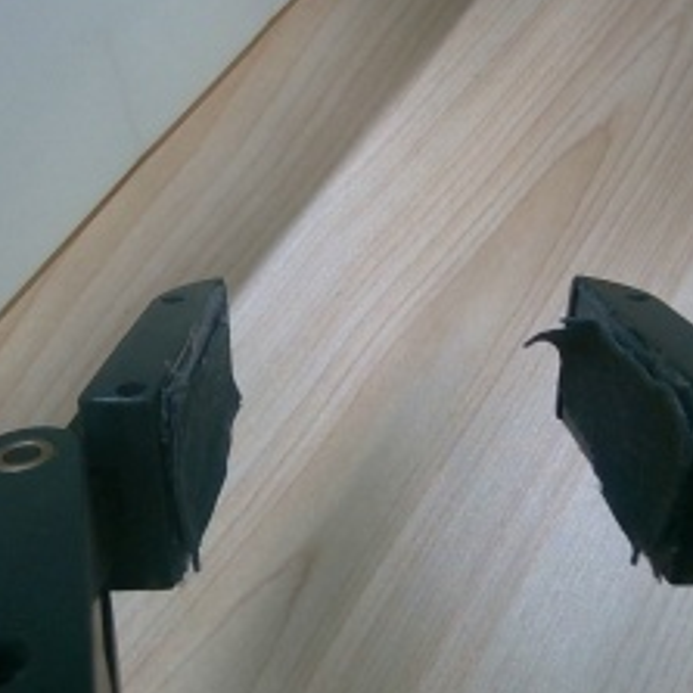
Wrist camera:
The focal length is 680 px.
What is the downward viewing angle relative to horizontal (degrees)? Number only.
70
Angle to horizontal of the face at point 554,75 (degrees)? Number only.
0
